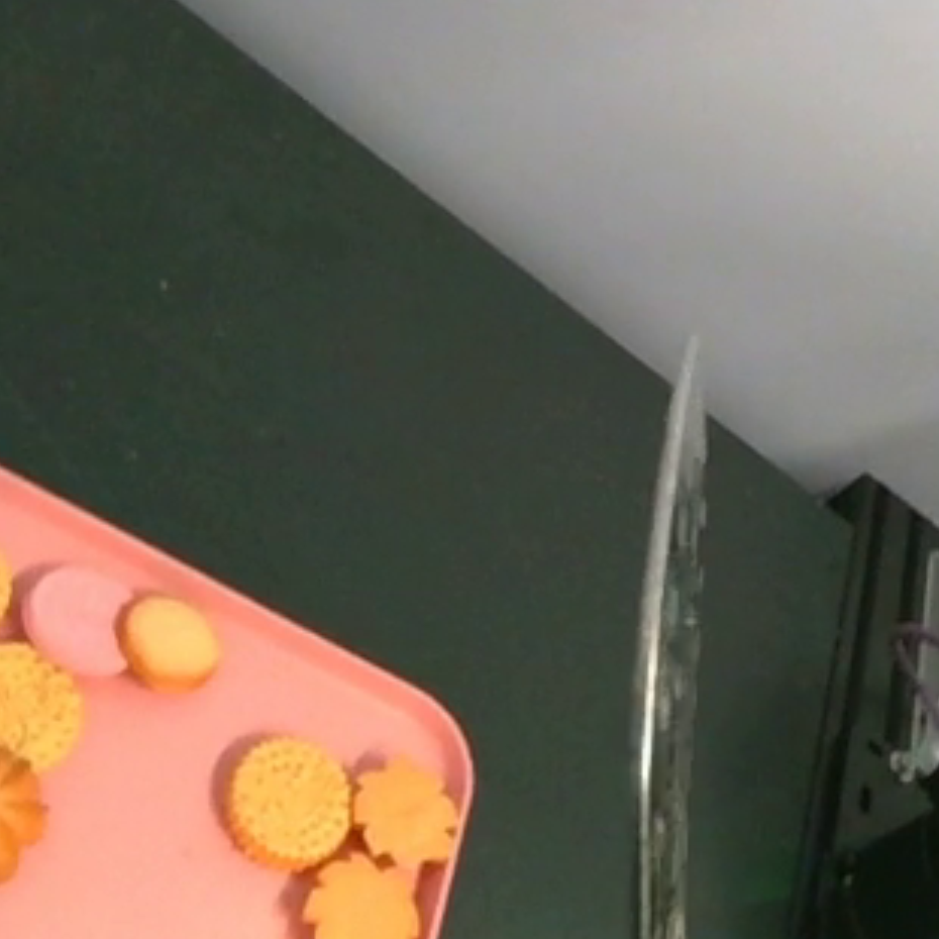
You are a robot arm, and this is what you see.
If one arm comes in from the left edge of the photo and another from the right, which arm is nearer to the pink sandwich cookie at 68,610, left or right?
left
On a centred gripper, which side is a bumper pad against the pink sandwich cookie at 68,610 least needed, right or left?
right
